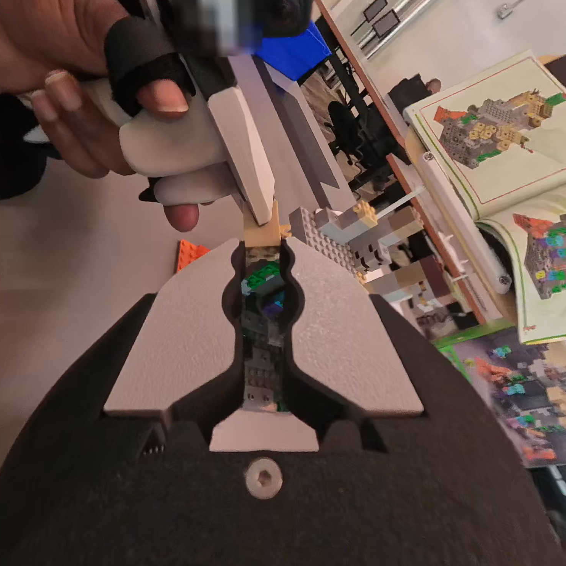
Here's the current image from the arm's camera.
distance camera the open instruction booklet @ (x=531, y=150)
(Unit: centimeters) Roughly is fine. around 40 cm
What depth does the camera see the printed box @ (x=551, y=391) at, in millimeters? around 465 mm
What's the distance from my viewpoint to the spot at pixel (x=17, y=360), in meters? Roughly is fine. around 0.15 m
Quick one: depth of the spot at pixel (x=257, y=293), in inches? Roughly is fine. around 11 in
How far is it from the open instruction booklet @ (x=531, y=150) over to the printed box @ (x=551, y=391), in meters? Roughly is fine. around 0.33 m
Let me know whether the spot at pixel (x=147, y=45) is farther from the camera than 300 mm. nope
